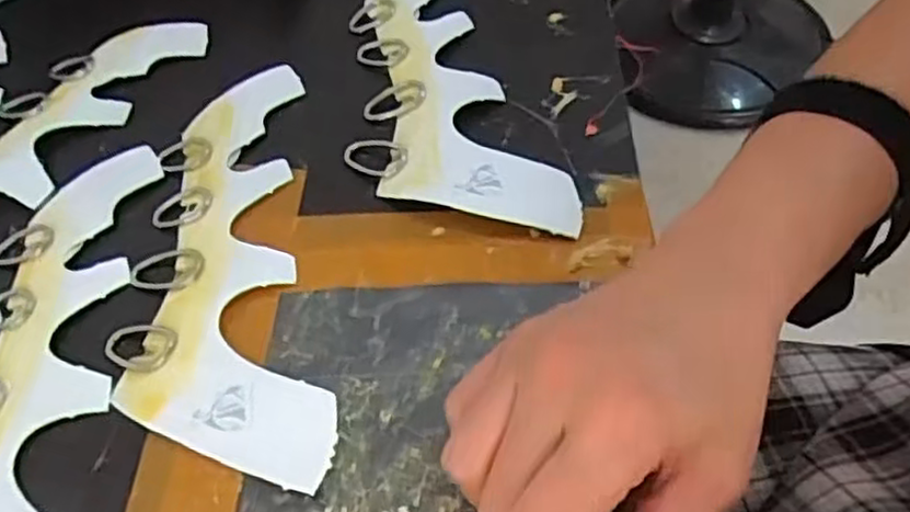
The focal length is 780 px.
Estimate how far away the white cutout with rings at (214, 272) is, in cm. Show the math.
Edge pixels: (267, 69), (311, 496)
True size ≈ 19.2 cm
Size in pixels = √((311 - 267)² + (496 - 69)²) = 429 px
Depth = focal length × true size / size in pixels = 780 × 19.2 / 429 = 34.9 cm
